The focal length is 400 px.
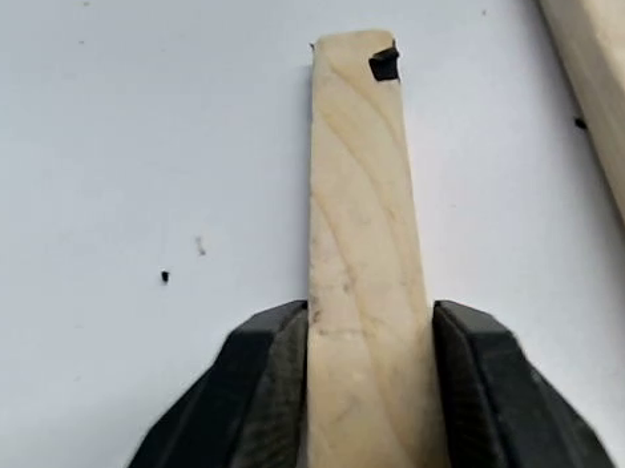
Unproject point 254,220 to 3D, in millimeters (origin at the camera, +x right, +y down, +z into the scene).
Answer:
(-17, -4, 126)

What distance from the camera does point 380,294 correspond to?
90mm

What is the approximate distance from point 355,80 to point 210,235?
64 millimetres

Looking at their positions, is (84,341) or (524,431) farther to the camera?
(84,341)

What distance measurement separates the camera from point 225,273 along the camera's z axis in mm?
119

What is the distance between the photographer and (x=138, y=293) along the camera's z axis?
12.0 cm

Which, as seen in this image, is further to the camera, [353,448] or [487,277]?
[487,277]

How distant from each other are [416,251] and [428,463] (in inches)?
1.80

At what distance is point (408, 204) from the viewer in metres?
0.101

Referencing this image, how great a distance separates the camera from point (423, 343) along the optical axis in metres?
0.082

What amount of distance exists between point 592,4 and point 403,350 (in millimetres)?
121

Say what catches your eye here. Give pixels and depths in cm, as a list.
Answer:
- short crossbar (361,230): 10.0 cm

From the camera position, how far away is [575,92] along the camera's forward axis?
0.126 meters

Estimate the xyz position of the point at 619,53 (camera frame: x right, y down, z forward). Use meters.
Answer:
(0.085, -0.050, 0.108)

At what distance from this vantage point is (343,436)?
75 millimetres

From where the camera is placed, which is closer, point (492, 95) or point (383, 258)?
point (383, 258)

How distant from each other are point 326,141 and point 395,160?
0.021 m

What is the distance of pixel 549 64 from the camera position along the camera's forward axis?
139 millimetres
